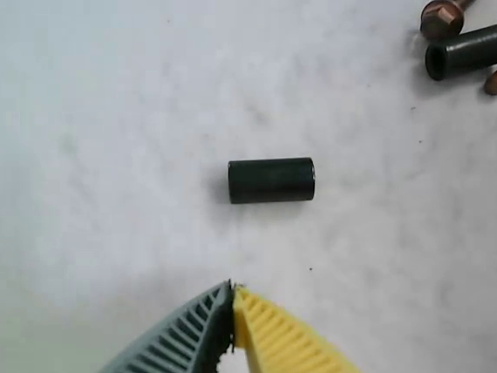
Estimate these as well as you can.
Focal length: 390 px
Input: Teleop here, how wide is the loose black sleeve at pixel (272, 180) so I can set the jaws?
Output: 16 mm
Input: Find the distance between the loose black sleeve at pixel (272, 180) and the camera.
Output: 152 mm
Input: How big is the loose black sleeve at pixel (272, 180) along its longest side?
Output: 34 mm
